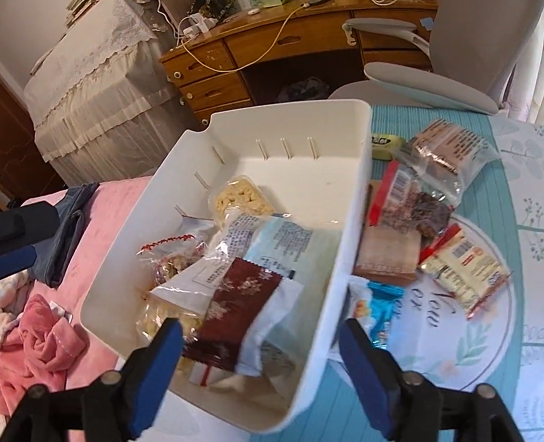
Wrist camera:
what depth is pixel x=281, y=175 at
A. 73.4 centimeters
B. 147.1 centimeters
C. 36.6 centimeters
C. 36.6 centimeters

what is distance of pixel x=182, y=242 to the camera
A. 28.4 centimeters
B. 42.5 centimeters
A. 28.4 centimeters

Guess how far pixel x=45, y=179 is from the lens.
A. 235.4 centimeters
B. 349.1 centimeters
A. 235.4 centimeters

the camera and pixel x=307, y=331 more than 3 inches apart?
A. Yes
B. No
A. Yes

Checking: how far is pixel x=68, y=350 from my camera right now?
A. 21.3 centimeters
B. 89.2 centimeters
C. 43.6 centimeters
C. 43.6 centimeters

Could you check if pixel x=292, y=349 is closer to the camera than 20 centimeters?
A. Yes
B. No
A. Yes

